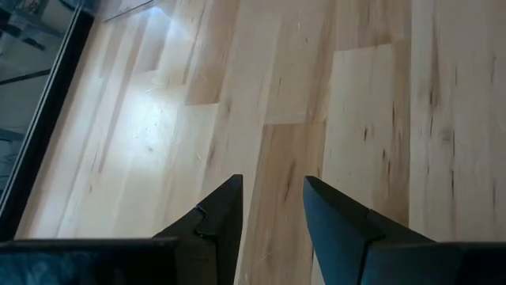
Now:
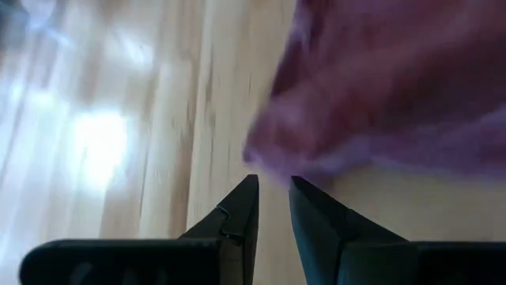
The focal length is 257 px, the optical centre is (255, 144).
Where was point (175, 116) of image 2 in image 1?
[356, 108]
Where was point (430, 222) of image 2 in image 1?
out of view
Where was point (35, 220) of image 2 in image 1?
[141, 217]
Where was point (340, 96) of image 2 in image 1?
out of view
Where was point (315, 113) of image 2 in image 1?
out of view
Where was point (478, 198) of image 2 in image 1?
out of view
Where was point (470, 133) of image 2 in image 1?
out of view
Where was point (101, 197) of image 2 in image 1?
hidden
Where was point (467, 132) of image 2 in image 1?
out of view
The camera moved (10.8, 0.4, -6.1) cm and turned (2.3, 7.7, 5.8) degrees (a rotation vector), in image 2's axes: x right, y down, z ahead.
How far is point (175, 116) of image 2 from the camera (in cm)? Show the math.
In image 1: (356, 108)
Lens distortion: small
With the camera's turn undone = (356, 108) rotated by (-2.3, -7.7, -5.8) degrees = (314, 112)
Disparity in x = 314 - 175 = 139 px
Pixels from centre = 314 - 255 = 59 px
Depth = (focal length × move right - pixels from centre × move ahead) / disparity = (257 × 10.8 - 59 × (-6.1)) / 139 = (2775.6 - (-359.9)) / 139 = 3135.5 / 139 = 22.6 cm
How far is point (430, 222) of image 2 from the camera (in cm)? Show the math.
In image 1: out of view, so can't triangulate
Estimated depth ≈ 13.2 cm
